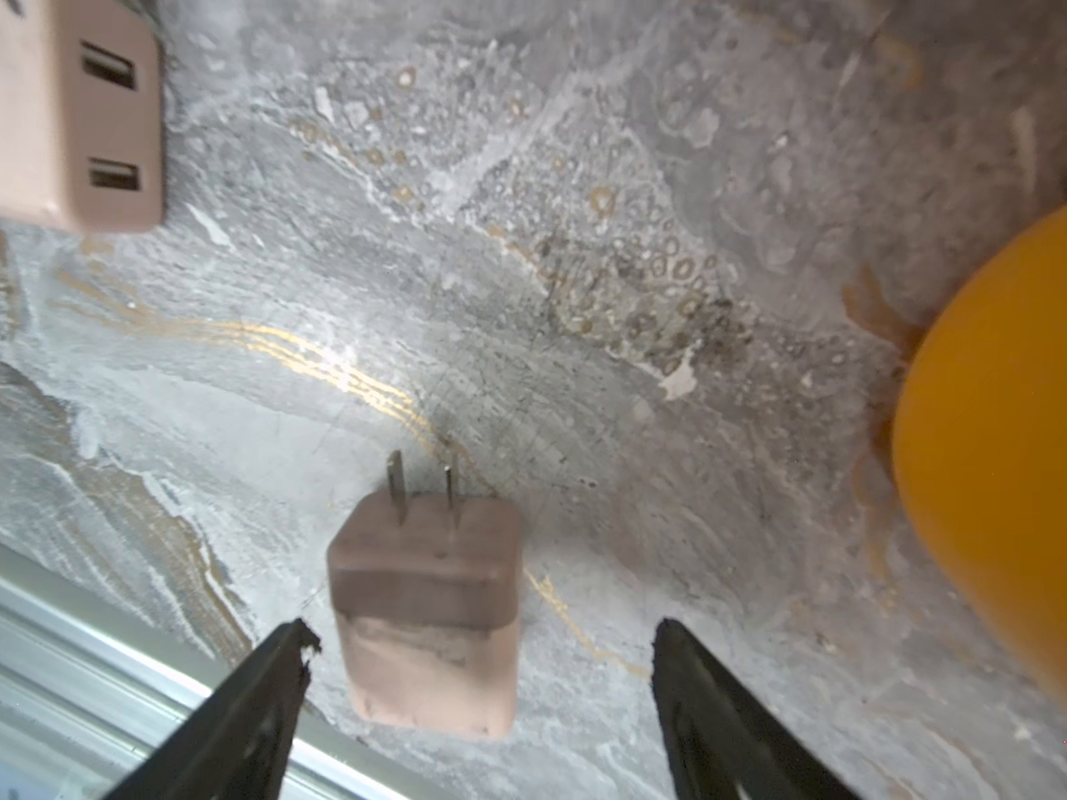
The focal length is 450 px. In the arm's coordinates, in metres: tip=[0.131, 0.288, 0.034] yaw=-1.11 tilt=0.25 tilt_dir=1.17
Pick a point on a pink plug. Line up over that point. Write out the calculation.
Pink plug: at (429, 610)
Spot straight below the gripper: (491, 651)
Offset right in the image ≈ -0.013 m
Offset up in the image ≈ 0.011 m
Image right, in the arm's axes = (cos(yaw), sin(yaw)) = (cos(-1.11), sin(-1.11)) = (0.445, -0.896)
Image up, in the arm's axes = (-sin(yaw), cos(yaw)) = (0.896, 0.445)
Move = offset right * image right + offset up * image up = -0.013 * (0.445, -0.896) + 0.011 * (0.896, 0.445) = (0.004, 0.017) m
Target = tip + move = (0.131, 0.288) + (0.004, 0.017) = (0.135, 0.305) m
Length of the move = sqrt(0.004^2 + 0.017^2) = 0.017 m
Already lined up (within 0.02 m)? 0.017 < 0.02, so yes
